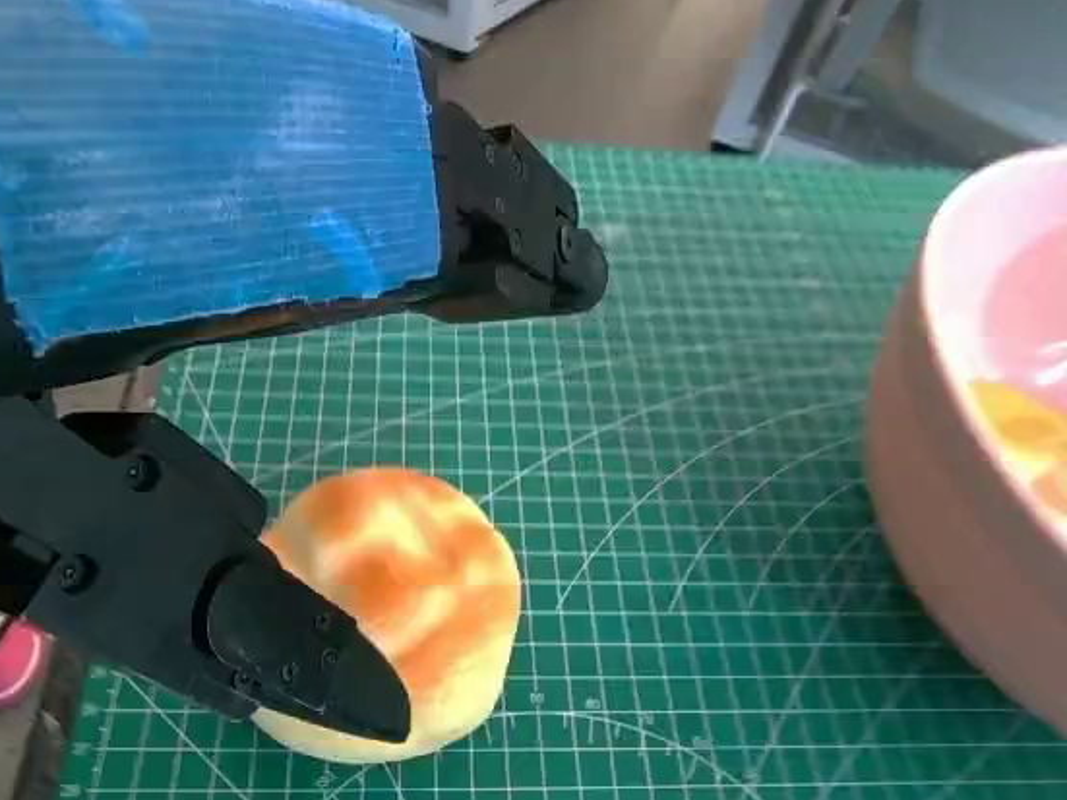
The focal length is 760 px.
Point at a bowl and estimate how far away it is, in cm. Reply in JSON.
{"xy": [971, 460], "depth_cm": 16.9}
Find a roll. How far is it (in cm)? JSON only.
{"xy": [392, 603], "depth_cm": 16.6}
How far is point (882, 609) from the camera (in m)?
0.239
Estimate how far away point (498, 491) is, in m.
0.253
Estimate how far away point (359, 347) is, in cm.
28.4
